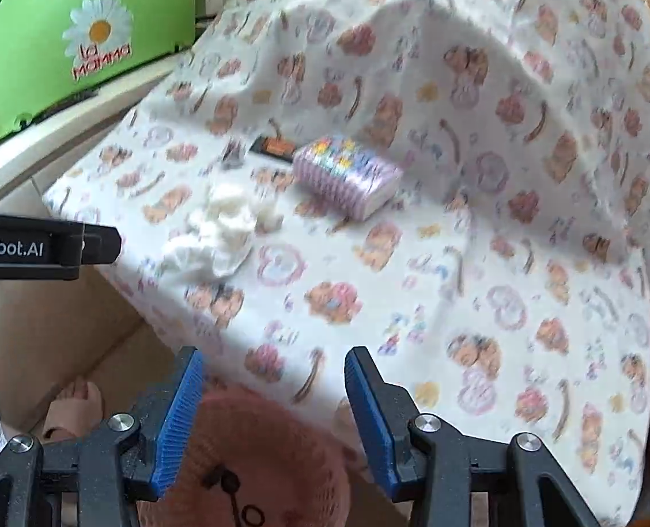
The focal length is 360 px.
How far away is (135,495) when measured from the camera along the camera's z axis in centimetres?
5.5

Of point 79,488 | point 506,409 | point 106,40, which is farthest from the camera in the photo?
point 106,40

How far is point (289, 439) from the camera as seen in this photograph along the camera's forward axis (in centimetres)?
41.2

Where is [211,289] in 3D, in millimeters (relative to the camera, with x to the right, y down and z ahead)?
(-70, 16, 211)

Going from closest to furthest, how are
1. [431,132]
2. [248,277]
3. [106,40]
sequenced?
[248,277] < [431,132] < [106,40]

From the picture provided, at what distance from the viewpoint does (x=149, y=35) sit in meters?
0.41

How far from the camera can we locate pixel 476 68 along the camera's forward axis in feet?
0.78

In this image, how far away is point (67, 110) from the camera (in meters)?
0.34

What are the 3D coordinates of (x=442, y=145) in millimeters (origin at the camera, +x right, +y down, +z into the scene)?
(100, -97, 273)

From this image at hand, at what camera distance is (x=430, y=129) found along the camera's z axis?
0.887 feet

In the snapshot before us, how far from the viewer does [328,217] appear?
0.27m

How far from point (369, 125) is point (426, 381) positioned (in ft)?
0.71

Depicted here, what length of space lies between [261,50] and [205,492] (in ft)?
1.99

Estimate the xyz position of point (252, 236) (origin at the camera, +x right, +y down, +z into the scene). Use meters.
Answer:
(-0.050, -0.019, 0.244)

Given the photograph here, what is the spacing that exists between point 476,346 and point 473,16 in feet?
0.83

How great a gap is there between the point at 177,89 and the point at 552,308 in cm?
44.4

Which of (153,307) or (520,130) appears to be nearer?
(153,307)

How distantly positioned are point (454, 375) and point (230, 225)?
165 millimetres

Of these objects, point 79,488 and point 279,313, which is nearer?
point 79,488

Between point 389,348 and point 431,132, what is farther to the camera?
point 431,132

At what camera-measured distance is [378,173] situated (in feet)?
0.85

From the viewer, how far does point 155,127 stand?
1.076 feet

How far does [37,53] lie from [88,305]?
15.90 inches
